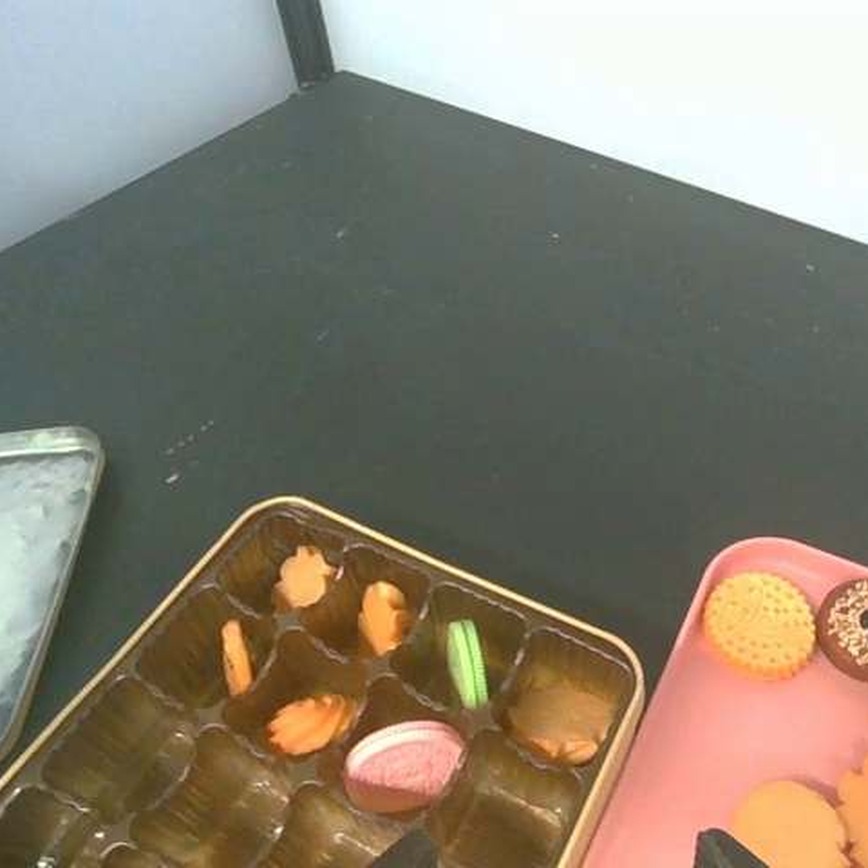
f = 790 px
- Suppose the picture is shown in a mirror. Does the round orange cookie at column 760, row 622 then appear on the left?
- yes
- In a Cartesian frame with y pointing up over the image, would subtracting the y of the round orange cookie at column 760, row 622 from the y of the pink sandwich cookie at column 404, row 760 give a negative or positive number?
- negative
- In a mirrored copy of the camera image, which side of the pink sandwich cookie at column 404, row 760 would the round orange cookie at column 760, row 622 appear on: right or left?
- left
